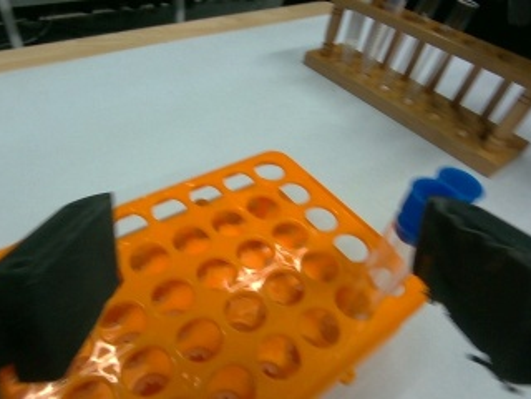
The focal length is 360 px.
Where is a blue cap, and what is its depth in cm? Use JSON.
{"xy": [455, 185], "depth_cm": 12.4}
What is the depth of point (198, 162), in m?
0.295
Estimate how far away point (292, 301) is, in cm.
16.1
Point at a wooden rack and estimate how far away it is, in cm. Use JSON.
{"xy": [482, 142], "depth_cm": 32.9}
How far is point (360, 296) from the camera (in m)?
0.158
